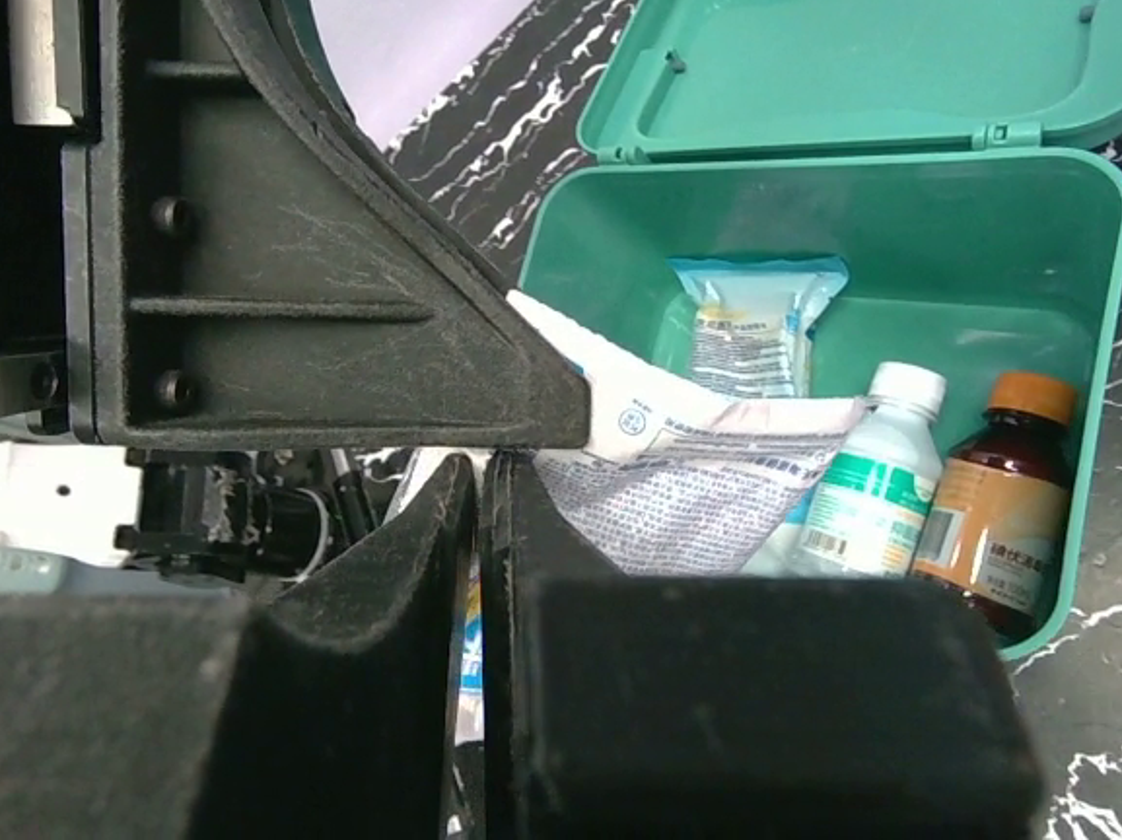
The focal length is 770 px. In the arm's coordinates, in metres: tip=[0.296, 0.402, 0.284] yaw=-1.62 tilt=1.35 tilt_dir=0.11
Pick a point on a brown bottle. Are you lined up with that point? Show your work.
Brown bottle: pixel (994, 529)
Spot straight below the gripper: (481, 466)
Gap right in the image ≈ 0.074 m
Gap up in the image ≈ 0.016 m (measured parallel to the ground, though from here the point appears below the landing spot)
Image right, in the arm's axes = (cos(yaw), sin(yaw)) = (cos(-1.62), sin(-1.62)) = (-0.049, -0.999)
Image up, in the arm's axes = (-sin(yaw), cos(yaw)) = (0.999, -0.049)
Move = gap right × image right + gap up × image up = 0.074 × (-0.049, -0.999) + 0.016 × (0.999, -0.049) = (0.012, -0.075) m
New position = tip + move = (0.296, 0.402) + (0.012, -0.075) = (0.308, 0.327) m
Length of the move = √(0.012² + (-0.075)²) = 0.076 m
Lined up (within 0.02 m)? 0.076 ≥ 0.02, so no
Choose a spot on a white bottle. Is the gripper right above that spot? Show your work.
White bottle: pixel (874, 498)
Spot straight below the gripper: (481, 466)
Gap right in the image ≈ 0.035 m
Gap up in the image ≈ 0.034 m (measured parallel to the ground, though from here the point appears below the landing spot)
Image right, in the arm's axes = (cos(yaw), sin(yaw)) = (cos(-1.62), sin(-1.62)) = (-0.049, -0.999)
Image up, in the arm's axes = (-sin(yaw), cos(yaw)) = (0.999, -0.049)
Move = gap right × image right + gap up × image up = 0.035 × (-0.049, -0.999) + 0.034 × (0.999, -0.049) = (0.032, -0.037) m
New position = tip + move = (0.296, 0.402) + (0.032, -0.037) = (0.328, 0.365) m
Length of the move = √(0.032² + (-0.037)²) = 0.049 m
Lined up (within 0.02 m)? 0.049 ≥ 0.02, so no
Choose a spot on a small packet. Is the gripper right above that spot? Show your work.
Small packet: pixel (757, 315)
Spot straight below the gripper: (481, 466)
Gap right in the image ≈ -0.003 m
Gap up in the image ≈ 0.136 m
Image right, in the arm's axes = (cos(yaw), sin(yaw)) = (cos(-1.62), sin(-1.62)) = (-0.049, -0.999)
Image up, in the arm's axes = (-sin(yaw), cos(yaw)) = (0.999, -0.049)
Move = gap right × image right + gap up × image up = -0.003 × (-0.049, -0.999) + 0.136 × (0.999, -0.049) = (0.136, -0.004) m
New position = tip + move = (0.296, 0.402) + (0.136, -0.004) = (0.432, 0.398) m
Length of the move = √(0.136² + (-0.004)²) = 0.136 m
Lined up (within 0.02 m)? 0.136 ≥ 0.02, so no
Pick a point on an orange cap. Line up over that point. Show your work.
Orange cap: pixel (1033, 393)
Spot straight below the gripper: (481, 466)
Gap right in the image ≈ 0.099 m
Gap up in the image ≈ 0.066 m
Image right, in the arm's axes = (cos(yaw), sin(yaw)) = (cos(-1.62), sin(-1.62)) = (-0.049, -0.999)
Image up, in the arm's axes = (-sin(yaw), cos(yaw)) = (0.999, -0.049)
Move = gap right × image right + gap up × image up = 0.099 × (-0.049, -0.999) + 0.066 × (0.999, -0.049) = (0.061, -0.102) m
New position = tip + move = (0.296, 0.402) + (0.061, -0.102) = (0.357, 0.300) m
Length of the move = √(0.061² + (-0.102)²) = 0.119 m
Lined up before the move (within 0.02 m)? 0.119 ≥ 0.02, so no
